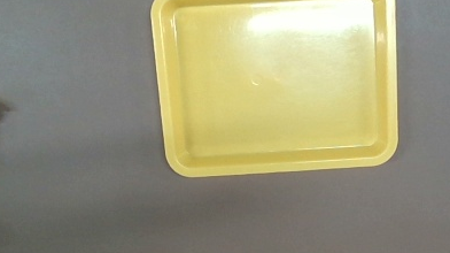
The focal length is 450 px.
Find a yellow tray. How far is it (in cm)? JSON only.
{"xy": [278, 77], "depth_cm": 64.3}
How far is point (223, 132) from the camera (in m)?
0.658
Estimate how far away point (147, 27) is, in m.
0.630
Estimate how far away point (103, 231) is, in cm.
68.4
